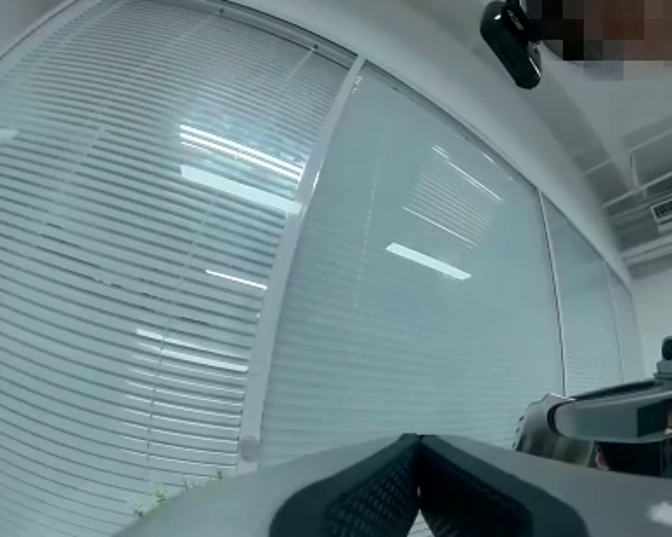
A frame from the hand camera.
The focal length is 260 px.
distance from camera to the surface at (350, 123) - 758mm.
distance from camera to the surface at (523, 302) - 754mm.
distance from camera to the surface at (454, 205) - 793mm.
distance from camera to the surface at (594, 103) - 1269mm.
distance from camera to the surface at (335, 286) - 551mm.
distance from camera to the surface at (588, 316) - 934mm.
